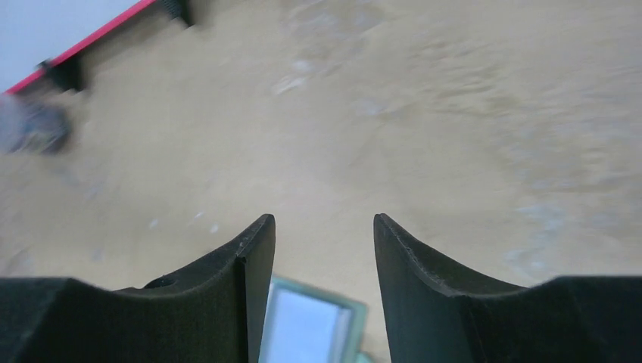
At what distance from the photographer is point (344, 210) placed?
0.928 ft

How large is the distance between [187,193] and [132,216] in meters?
0.07

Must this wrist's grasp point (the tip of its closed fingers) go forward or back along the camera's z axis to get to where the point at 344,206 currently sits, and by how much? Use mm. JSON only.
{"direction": "forward", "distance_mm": 133}

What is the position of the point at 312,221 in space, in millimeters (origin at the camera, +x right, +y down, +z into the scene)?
(-13, 30, 290)

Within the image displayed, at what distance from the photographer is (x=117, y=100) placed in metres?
0.35

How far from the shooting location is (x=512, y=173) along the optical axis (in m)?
0.25

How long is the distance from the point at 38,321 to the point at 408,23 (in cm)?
29.6

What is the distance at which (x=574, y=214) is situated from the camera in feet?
0.78

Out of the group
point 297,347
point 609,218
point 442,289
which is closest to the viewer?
point 442,289

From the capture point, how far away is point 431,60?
265 mm

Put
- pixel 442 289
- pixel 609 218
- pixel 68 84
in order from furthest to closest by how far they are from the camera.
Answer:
pixel 68 84, pixel 609 218, pixel 442 289

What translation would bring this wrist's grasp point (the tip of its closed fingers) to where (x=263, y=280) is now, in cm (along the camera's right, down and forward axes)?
(-2.2, 2.0, -2.8)

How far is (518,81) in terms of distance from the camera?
0.25m

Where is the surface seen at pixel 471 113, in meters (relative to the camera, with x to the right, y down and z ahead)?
(0.113, -0.058, 0.257)

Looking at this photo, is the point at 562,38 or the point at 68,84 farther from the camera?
the point at 68,84

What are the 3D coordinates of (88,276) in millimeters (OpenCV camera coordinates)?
(-260, 98, 355)

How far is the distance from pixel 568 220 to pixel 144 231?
1.246ft

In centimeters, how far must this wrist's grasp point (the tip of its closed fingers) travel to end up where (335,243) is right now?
14.0

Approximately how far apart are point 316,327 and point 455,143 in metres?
0.19

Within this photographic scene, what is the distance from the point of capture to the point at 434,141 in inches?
10.41

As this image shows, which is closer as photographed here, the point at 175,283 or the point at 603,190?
the point at 175,283

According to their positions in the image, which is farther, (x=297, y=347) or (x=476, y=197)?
(x=297, y=347)

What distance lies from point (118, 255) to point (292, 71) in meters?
0.26

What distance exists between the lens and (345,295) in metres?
0.28

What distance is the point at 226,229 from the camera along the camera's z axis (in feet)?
1.02

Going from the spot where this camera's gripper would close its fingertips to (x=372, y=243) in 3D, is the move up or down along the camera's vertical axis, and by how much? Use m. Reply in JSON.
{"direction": "down", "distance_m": 0.032}
